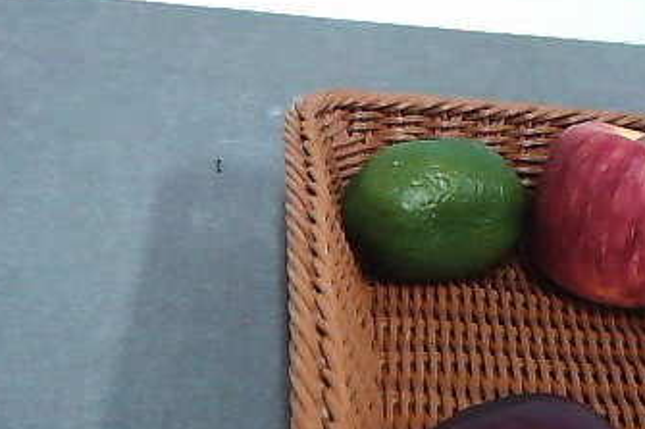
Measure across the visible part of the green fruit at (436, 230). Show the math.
Real size ≈ 5.7 cm
Opposite edges: (430, 138), (440, 280)
Apparent size = sqrt((440 - 430)^2 + (280 - 138)^2) = 142 px
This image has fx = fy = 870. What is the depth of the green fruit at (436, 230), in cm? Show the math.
Depth = focal length * real size / apparent size = 870 * 5.7 / 142 = 34.9 cm
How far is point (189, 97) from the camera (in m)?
0.543
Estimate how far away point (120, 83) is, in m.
0.550
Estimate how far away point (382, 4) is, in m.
0.705
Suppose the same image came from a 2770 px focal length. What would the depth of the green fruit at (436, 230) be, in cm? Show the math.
Depth = focal length * real size / apparent size = 2770 * 5.7 / 142 = 111.2 cm
